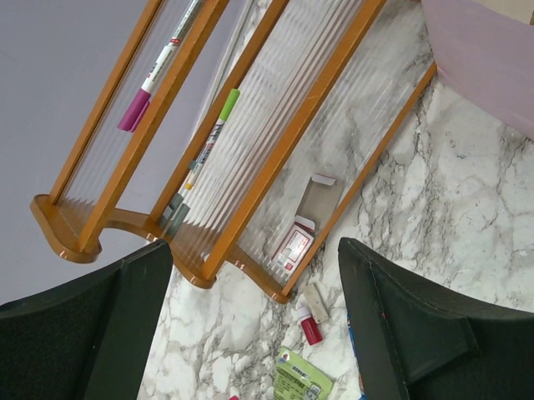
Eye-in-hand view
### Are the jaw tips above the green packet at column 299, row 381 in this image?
yes

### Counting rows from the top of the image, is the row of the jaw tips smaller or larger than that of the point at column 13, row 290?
smaller

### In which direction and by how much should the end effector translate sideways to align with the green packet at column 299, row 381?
4.8cm right

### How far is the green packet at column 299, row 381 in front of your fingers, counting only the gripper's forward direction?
2.0cm

